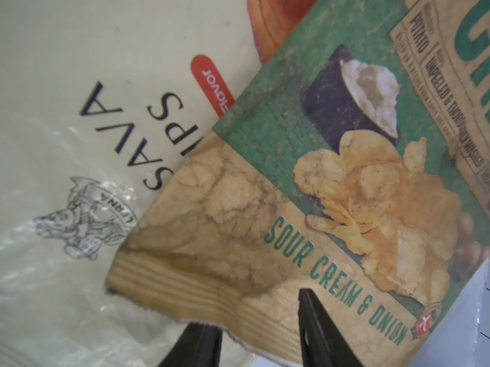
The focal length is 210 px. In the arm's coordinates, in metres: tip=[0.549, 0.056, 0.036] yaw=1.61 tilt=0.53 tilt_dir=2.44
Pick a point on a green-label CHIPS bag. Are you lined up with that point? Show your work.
Green-label CHIPS bag: at (341, 190)
Spot straight below the gripper: (260, 297)
Offset right in the picture: about 0.041 m
Offset up in the picture: about 0.047 m
Picture right, in the arm's axes = (cos(yaw), sin(yaw)) = (cos(1.61), sin(1.61)) = (-0.039, 0.999)
Picture up, in the arm's axes = (-sin(yaw), cos(yaw)) = (-0.999, -0.039)
Move = offset right * picture right + offset up * picture up = 0.041 * (-0.039, 0.999) + 0.047 * (-0.999, -0.039) = (-0.049, 0.039) m
New position = tip + move = (0.549, 0.056) + (-0.049, 0.039) = (0.500, 0.095) m
Length of the move = sqrt((-0.049)^2 + 0.039^2) = 0.063 m
Lined up (within 0.02 m)? 0.063 >= 0.02, so no
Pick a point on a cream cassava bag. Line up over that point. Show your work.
Cream cassava bag: at (55, 127)
Spot straight below the gripper: (260, 297)
Offset right in the picture: about -0.073 m
Offset up in the picture: about 0.070 m
Picture right, in the arm's axes = (cos(yaw), sin(yaw)) = (cos(1.61), sin(1.61)) = (-0.039, 0.999)
Picture up, in the arm's axes = (-sin(yaw), cos(yaw)) = (-0.999, -0.039)
Move = offset right * picture right + offset up * picture up = -0.073 * (-0.039, 0.999) + 0.070 * (-0.999, -0.039) = (-0.067, -0.076) m
New position = tip + move = (0.549, 0.056) + (-0.067, -0.076) = (0.482, -0.020) m
Length of the move = sqrt((-0.067)^2 + (-0.076)^2) = 0.101 m
Lined up already (within 0.02 m)? 0.101 >= 0.02, so no
